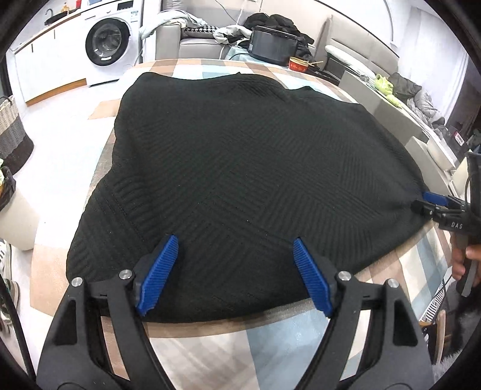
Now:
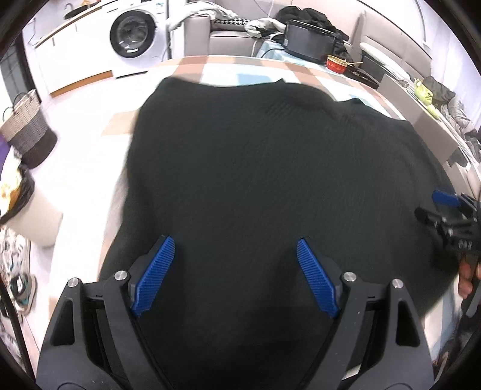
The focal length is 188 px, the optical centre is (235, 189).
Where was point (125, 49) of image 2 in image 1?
[100, 56]
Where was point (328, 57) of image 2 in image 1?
[290, 58]
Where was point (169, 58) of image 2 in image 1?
[141, 63]
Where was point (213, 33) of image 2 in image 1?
[183, 41]
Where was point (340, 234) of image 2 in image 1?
[283, 166]
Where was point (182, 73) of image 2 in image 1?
[156, 72]
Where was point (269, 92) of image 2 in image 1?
[227, 82]
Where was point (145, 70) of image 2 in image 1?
[116, 77]
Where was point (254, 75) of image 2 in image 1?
[217, 73]
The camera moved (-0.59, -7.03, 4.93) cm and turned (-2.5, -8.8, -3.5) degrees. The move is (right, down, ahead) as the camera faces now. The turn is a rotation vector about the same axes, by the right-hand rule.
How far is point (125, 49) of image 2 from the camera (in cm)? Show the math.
Match in image 1: (100, 56)
Lens distortion: too large to triangulate
Depth: about 125.2 cm
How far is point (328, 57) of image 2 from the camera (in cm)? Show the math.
Match in image 1: (290, 58)
Lens distortion: too large to triangulate
Depth: about 83.2 cm
